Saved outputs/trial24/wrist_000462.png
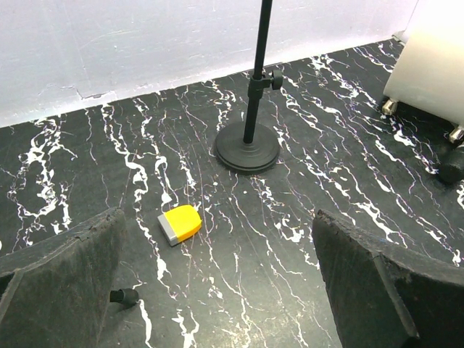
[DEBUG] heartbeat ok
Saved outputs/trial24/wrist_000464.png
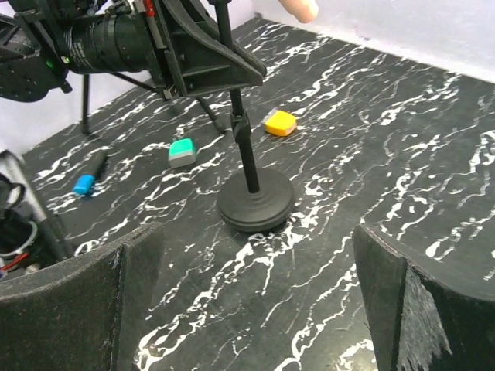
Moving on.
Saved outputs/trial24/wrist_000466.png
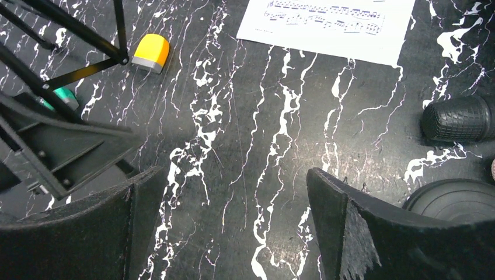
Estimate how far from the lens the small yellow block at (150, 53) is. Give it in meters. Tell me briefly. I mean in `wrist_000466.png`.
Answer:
Depth: 0.367 m.
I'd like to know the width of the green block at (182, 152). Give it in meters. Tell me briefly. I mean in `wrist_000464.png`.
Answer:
Roughly 0.048 m.
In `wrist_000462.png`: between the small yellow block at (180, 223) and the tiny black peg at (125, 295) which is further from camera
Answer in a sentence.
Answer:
It's the small yellow block.
